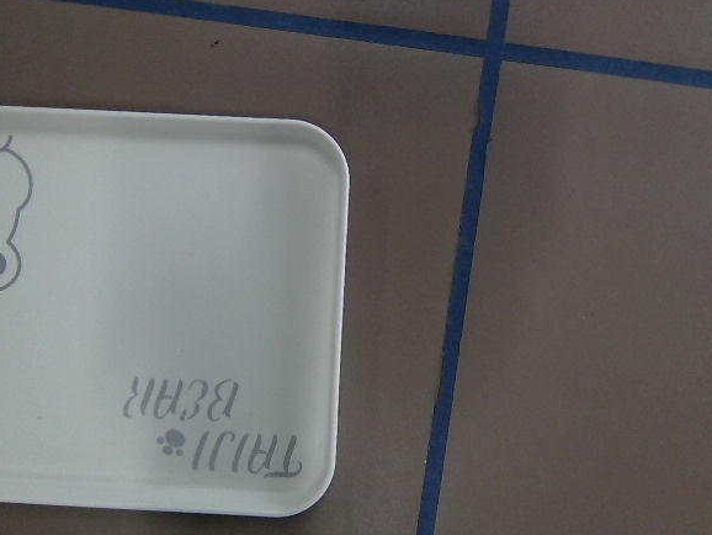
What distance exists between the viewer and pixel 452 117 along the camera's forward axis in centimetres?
33.0

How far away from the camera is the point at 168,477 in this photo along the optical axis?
13.19 inches

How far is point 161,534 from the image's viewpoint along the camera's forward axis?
0.34 m

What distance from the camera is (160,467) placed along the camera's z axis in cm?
33.5

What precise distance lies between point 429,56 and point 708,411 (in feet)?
0.87

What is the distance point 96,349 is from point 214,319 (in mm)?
71

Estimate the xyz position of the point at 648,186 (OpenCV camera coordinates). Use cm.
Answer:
(17.1, -4.7, 33.0)

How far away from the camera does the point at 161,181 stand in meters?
0.33

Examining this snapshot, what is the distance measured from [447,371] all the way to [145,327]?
0.18 meters

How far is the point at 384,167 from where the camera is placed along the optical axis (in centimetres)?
33.1

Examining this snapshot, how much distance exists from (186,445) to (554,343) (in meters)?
0.22

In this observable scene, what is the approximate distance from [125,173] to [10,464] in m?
0.18

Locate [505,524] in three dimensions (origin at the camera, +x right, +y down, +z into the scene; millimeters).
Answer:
(89, 152, 336)

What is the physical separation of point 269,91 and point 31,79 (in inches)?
5.44

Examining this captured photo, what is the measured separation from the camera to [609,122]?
0.33 meters

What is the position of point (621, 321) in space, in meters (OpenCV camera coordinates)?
(0.156, 0.031, 0.332)

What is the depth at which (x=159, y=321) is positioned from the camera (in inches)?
13.14

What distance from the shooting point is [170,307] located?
33.4cm
